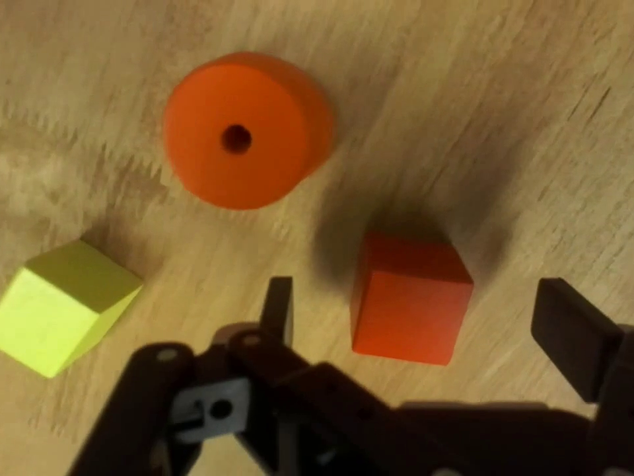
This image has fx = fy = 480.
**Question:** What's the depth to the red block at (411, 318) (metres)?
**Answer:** 0.147

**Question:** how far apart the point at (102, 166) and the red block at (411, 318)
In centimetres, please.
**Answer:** 11.4

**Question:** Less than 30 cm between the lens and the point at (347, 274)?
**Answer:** yes

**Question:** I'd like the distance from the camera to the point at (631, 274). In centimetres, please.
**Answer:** 17.4

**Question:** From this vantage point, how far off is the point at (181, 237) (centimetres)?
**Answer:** 17.4

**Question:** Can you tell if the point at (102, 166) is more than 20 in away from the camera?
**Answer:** no

